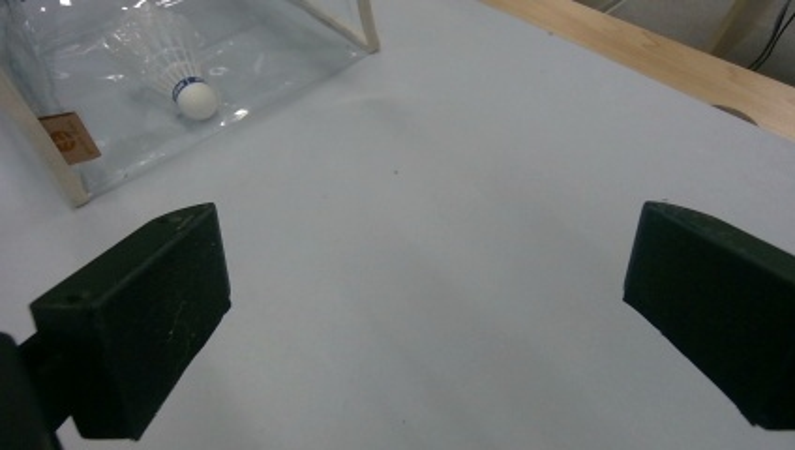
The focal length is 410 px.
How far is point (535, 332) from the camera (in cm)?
20.4
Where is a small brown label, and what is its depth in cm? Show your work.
Position in the image: (72, 139)
Opposite edges: (57, 115), (85, 159)
Size in pixels = √((85 - 57)² + (159 - 115)²) = 52 px
True size ≈ 2.8 cm
Distance from the camera = focal length × true size / size in pixels = 410 × 2.8 / 52 = 22.1 cm
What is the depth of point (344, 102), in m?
0.31
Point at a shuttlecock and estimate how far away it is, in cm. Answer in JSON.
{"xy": [175, 70], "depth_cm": 31.8}
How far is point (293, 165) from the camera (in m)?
0.27
